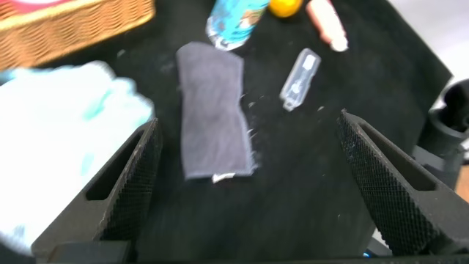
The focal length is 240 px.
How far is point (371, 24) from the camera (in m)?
0.571
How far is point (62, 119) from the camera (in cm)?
18.0
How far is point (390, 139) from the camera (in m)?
0.451
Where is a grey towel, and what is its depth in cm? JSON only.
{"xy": [217, 153], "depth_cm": 28.7}
